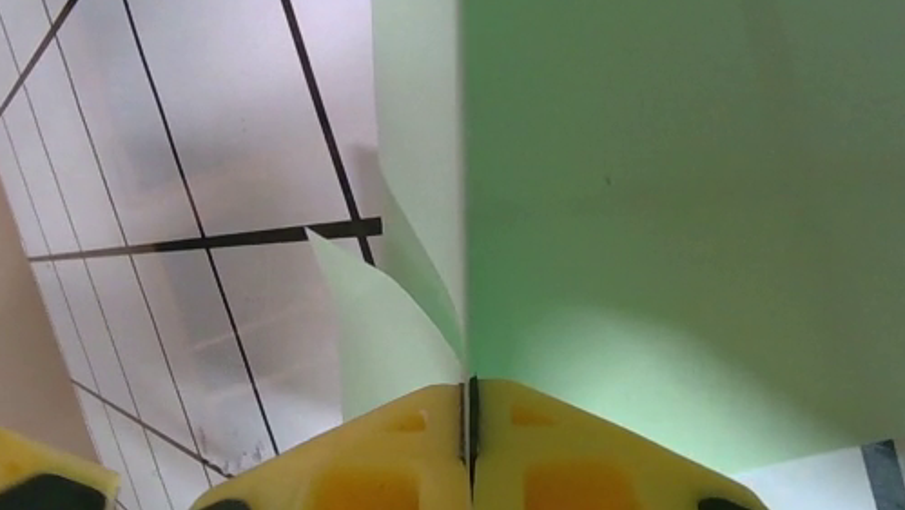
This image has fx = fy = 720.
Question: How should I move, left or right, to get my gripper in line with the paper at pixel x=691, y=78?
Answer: right

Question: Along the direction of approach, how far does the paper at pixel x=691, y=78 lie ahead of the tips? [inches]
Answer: 0.5

